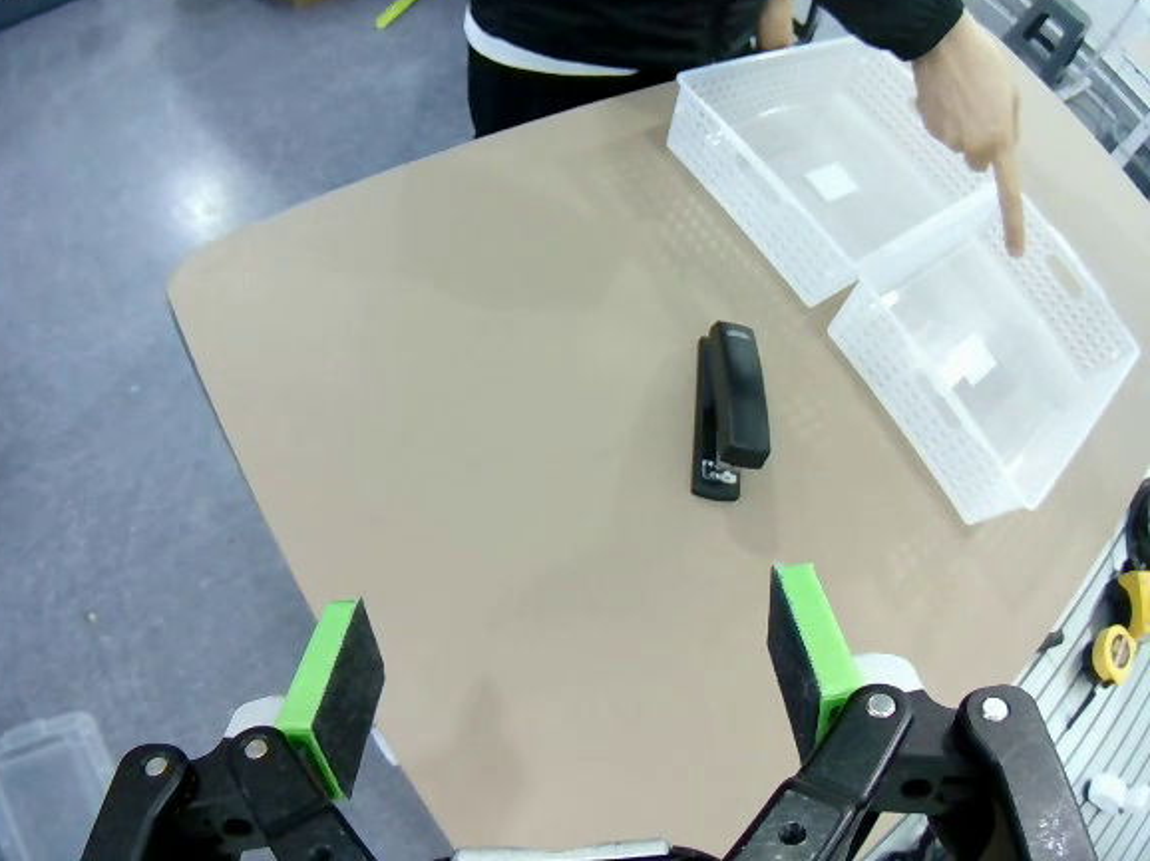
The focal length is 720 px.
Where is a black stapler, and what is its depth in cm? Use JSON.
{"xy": [733, 410], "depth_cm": 42.6}
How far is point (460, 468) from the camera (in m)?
0.45
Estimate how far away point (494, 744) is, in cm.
37.4
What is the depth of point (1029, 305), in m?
0.59
